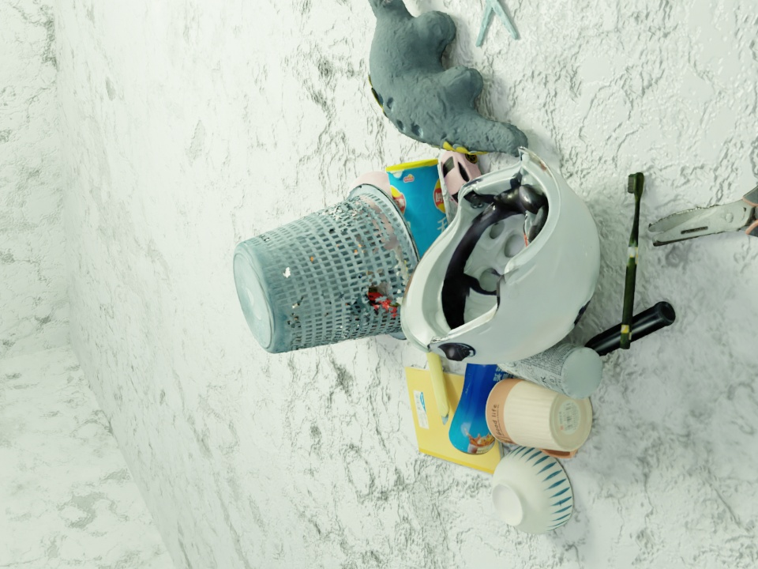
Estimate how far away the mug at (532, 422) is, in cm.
88.9
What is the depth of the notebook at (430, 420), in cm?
108.5
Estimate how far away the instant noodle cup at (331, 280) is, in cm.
117.4
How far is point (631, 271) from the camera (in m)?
0.753
